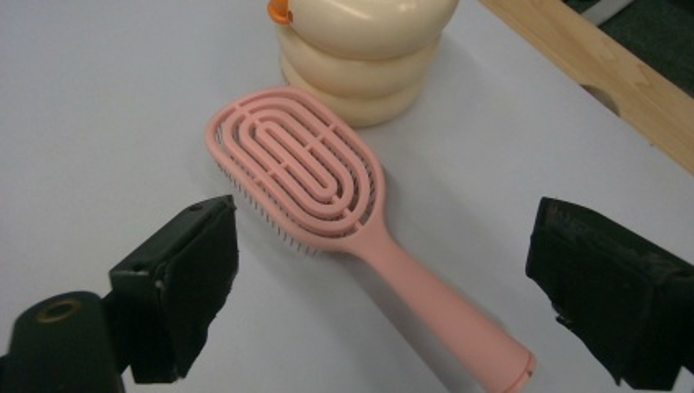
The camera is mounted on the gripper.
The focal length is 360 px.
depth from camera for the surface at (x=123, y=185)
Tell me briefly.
Close to 22.1 cm.
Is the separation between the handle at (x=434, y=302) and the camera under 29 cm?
Yes
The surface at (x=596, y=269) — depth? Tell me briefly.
Approximately 7.0 cm.
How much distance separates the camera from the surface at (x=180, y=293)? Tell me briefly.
The depth is 6.7 cm.
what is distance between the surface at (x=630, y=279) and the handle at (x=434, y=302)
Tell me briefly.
Approximately 12.7 cm.
